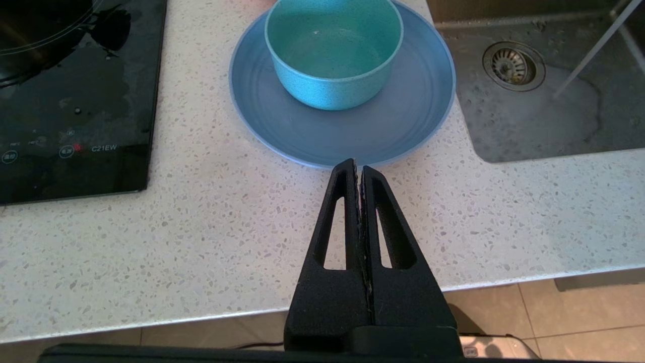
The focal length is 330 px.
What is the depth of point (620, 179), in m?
0.30
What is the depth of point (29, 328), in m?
0.24
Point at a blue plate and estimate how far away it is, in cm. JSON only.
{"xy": [373, 132], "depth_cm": 29.5}
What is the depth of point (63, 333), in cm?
24.3
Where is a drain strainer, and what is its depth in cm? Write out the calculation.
Location: (514, 63)
Edge pixels: (483, 66), (543, 66)
Span in the image = 543 - 483 = 60 px
Real span ≈ 6.4 cm
Depth = focal length × real span / span in the image = 330 × 6.4 / 60 = 35.2 cm
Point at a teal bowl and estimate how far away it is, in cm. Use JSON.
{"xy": [334, 38], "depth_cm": 32.7}
